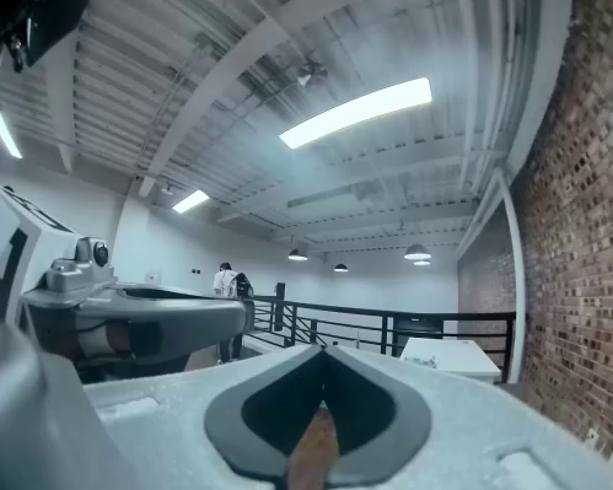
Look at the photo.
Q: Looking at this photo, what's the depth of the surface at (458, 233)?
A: 4.42 m
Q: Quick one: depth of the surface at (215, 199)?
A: 4.01 m
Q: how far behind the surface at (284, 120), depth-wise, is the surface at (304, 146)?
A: 0.40 m
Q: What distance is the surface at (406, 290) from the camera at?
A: 6.18 m
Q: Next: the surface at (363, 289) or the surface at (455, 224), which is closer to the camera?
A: the surface at (455, 224)
